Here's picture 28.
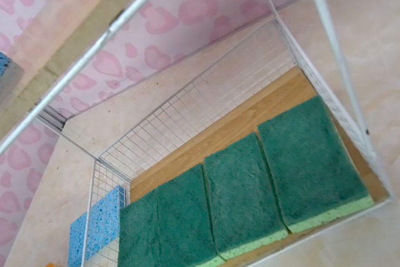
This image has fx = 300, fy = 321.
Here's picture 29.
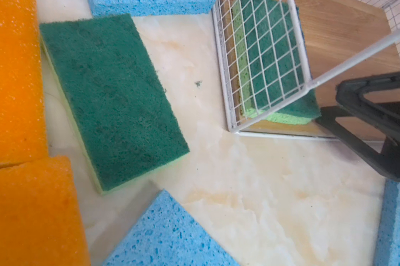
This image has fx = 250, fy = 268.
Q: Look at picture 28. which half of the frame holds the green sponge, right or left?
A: right
